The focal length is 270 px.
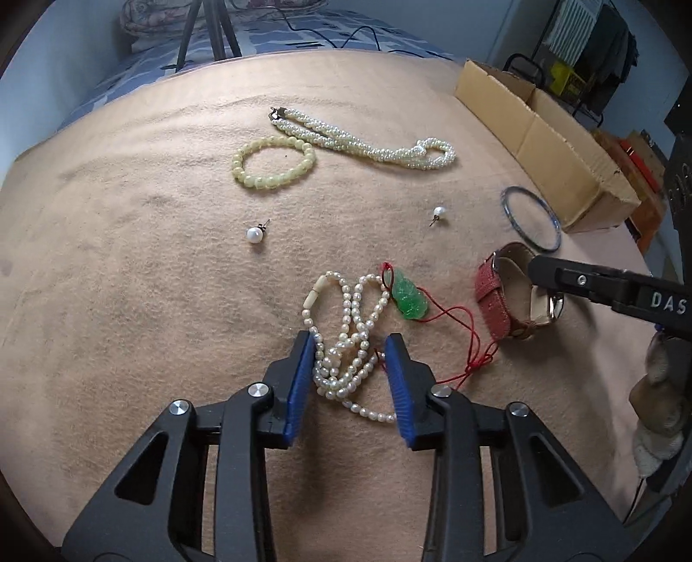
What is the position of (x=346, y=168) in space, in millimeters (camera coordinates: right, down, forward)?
(-1, -73, 177)

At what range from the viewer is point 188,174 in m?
0.158

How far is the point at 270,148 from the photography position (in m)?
0.180

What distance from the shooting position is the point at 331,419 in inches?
4.08

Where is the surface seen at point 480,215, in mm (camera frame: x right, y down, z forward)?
(98, -43, 175)

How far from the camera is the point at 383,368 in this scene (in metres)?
0.117

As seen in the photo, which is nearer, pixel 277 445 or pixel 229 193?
pixel 277 445

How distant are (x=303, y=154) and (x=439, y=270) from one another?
125 mm

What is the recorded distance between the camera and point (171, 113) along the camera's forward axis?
195mm

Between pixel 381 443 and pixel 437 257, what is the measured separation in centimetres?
10.7

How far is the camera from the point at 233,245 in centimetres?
13.7

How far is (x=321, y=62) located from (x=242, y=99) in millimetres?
152

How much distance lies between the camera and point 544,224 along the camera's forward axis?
18.6 cm

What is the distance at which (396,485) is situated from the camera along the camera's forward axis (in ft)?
0.299

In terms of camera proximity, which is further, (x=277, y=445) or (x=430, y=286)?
(x=430, y=286)

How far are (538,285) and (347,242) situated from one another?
11.8cm

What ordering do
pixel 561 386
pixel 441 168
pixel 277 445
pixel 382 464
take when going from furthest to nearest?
pixel 441 168
pixel 561 386
pixel 382 464
pixel 277 445
